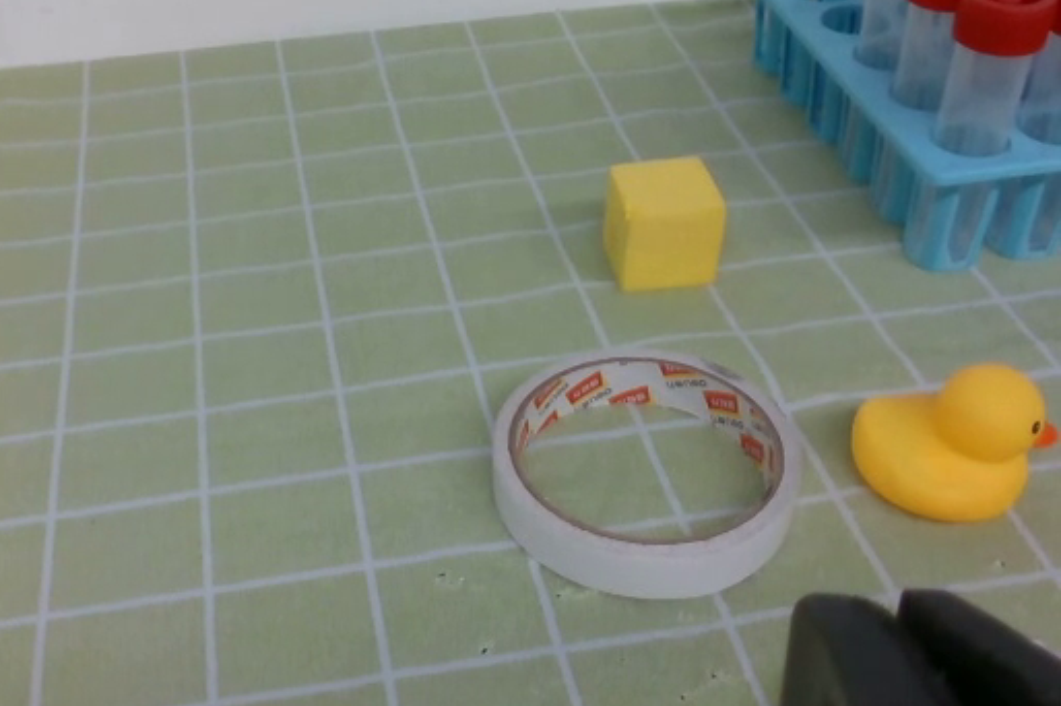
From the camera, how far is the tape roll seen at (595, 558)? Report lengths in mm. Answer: 378 mm
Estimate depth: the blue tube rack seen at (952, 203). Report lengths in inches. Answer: 19.0 in
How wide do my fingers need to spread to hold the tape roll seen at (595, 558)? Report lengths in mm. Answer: 95 mm
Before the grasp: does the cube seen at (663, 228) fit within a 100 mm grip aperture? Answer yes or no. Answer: Yes
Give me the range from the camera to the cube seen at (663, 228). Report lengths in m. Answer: 0.484 m
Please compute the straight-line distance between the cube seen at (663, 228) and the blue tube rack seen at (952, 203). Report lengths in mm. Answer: 109 mm
